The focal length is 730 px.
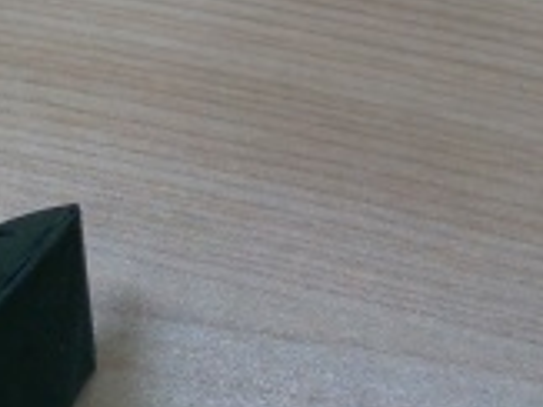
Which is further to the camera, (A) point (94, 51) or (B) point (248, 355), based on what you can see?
(A) point (94, 51)

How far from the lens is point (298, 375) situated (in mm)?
100

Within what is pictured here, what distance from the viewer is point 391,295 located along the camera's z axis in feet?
0.343

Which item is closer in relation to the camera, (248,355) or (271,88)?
(248,355)

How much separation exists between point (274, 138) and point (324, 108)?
0.010 meters

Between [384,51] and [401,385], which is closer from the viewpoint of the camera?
[401,385]

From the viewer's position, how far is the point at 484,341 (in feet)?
0.331

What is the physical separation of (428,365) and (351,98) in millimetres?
46

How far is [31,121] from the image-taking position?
12.3 centimetres

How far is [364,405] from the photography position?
9.8cm

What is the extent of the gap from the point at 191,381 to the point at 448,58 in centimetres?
6.9

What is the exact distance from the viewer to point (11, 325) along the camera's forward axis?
0.070 m

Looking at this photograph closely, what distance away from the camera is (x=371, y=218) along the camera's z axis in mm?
111

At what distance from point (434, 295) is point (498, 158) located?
0.026 meters

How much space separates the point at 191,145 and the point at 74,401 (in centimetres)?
4.3

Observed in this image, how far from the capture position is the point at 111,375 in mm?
102

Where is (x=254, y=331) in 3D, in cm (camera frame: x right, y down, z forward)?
(-0.2, 1.8, 10.3)

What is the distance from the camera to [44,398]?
0.253 feet

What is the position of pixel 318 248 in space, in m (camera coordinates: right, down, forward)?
(0.007, 0.007, 0.109)

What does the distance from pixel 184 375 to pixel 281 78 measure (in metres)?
0.052

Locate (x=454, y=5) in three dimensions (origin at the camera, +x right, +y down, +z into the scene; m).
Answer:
(0.034, -0.036, 0.130)
